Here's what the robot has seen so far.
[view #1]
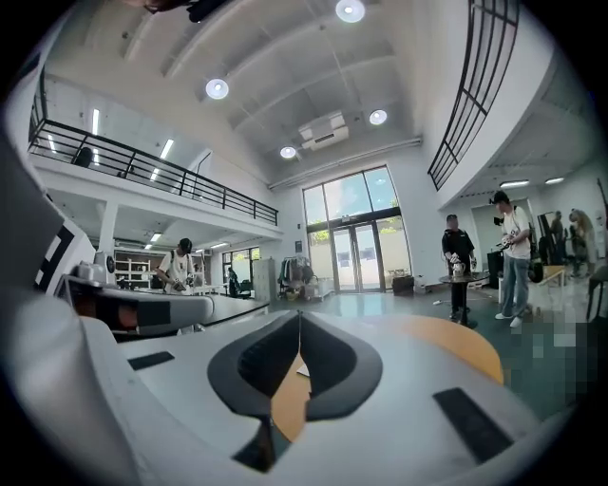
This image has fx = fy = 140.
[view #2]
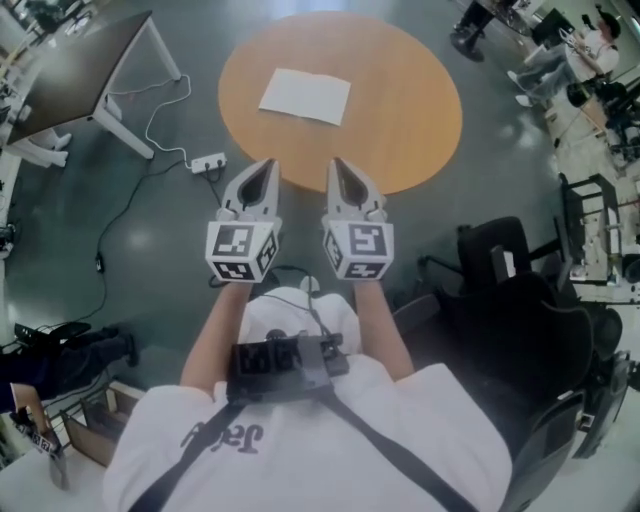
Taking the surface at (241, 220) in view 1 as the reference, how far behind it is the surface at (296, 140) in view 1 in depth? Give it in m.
0.57 meters
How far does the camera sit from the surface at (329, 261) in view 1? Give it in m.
4.74 meters
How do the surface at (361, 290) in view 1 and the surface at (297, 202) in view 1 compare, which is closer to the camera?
The surface at (361, 290) in view 1
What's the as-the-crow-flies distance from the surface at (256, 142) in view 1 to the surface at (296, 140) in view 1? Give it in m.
1.37 meters
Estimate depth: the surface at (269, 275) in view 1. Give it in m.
4.95 meters
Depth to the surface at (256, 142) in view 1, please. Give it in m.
4.22 meters
